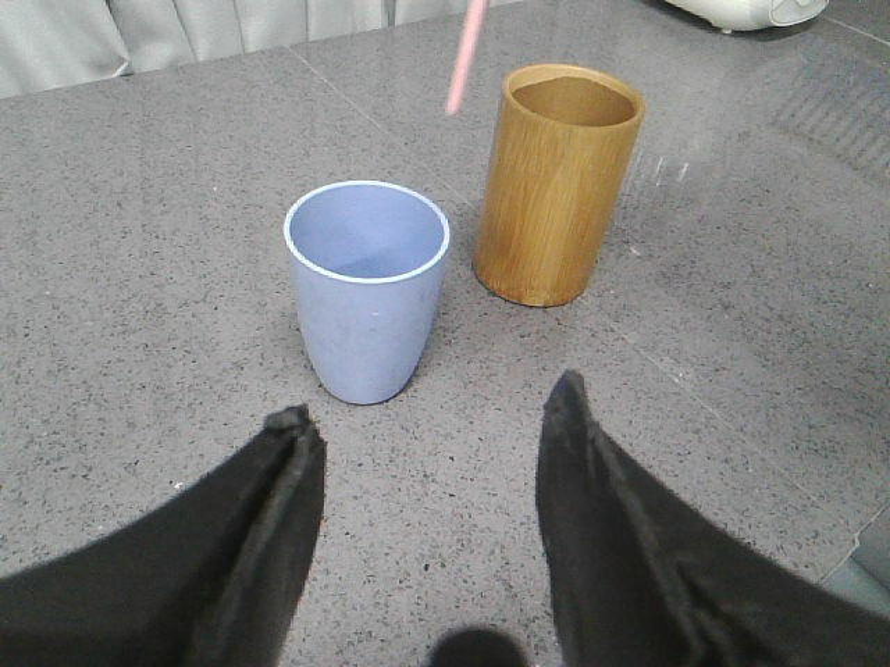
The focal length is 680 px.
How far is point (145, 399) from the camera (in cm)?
36.8
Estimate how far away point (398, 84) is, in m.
0.662
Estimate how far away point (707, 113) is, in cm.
67.7
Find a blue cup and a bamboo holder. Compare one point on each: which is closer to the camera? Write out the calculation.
Blue cup: at (366, 242), depth ≈ 37.0 cm
Bamboo holder: at (594, 117), depth ≈ 42.4 cm
Compare the depths: 37.0 < 42.4
Closer to the camera: blue cup
